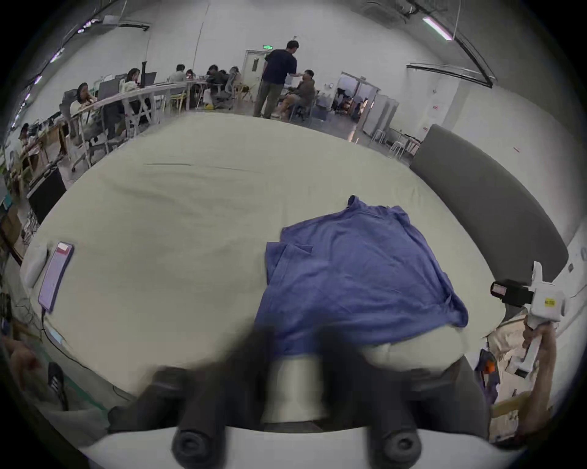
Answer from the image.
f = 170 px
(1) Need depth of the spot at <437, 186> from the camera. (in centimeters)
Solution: About 100.9 centimeters.
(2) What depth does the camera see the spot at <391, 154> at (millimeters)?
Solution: 4728 millimeters from the camera.
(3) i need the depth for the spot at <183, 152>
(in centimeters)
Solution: 50.1 centimeters or so.
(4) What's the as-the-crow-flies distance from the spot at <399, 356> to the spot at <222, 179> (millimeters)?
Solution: About 565 millimeters.
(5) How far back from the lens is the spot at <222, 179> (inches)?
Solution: About 17.0 inches.
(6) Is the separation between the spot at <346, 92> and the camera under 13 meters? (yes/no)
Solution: Yes.
